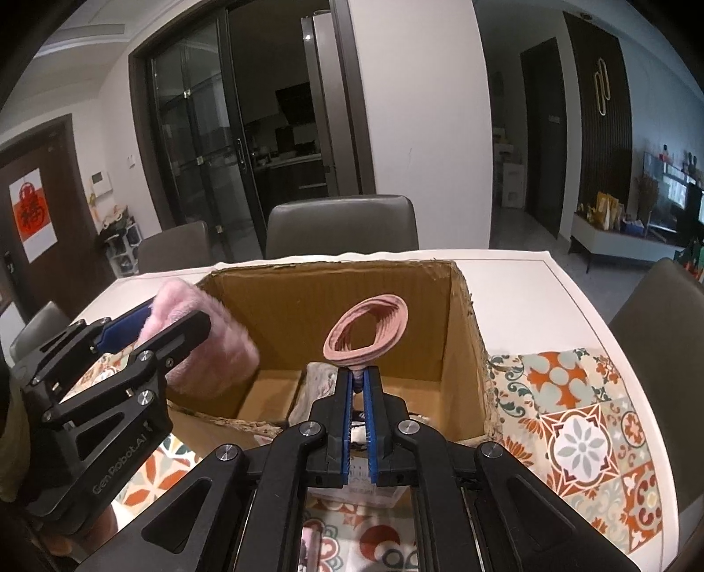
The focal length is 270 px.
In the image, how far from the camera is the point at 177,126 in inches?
47.29

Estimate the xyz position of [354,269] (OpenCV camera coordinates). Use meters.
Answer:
(-0.001, -0.027, 0.213)

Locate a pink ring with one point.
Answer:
(368, 337)

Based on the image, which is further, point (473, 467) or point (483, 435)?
point (483, 435)

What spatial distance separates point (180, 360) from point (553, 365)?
36.4cm

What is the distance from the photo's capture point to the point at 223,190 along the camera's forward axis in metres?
1.471

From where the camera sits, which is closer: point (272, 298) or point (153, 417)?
point (153, 417)

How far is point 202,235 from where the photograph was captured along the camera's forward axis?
0.671m

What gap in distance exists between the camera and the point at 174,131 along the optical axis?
122.1 cm

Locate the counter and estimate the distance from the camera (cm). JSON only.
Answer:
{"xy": [528, 282], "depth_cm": 40.7}

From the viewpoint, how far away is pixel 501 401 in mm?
244

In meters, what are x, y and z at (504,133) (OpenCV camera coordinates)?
(1.883, -2.152, 2.551)

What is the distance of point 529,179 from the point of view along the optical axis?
2487mm

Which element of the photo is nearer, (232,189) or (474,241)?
(474,241)

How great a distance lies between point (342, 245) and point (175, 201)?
1679mm

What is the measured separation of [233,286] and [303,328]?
81 millimetres

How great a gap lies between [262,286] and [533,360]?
31.7 cm

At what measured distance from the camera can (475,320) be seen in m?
0.140

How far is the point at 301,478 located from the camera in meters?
0.062
